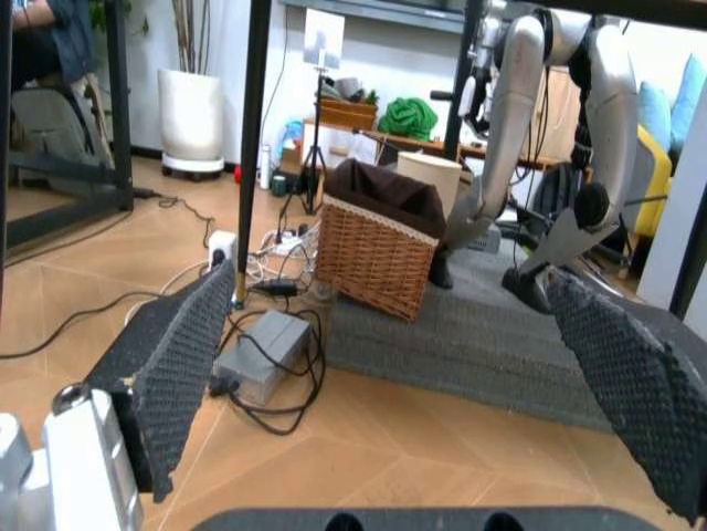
The camera sees the wicker basket @ (382, 250) at a depth of 926 millimeters.
Measured from the camera, the spot at pixel (134, 52) is 2560 millimeters away.
The distance from the wicker basket @ (382, 250) to the spot at pixel (134, 52) is 2590 millimeters.
The spot at pixel (654, 364) appears at a camera distance of 79 millimeters.
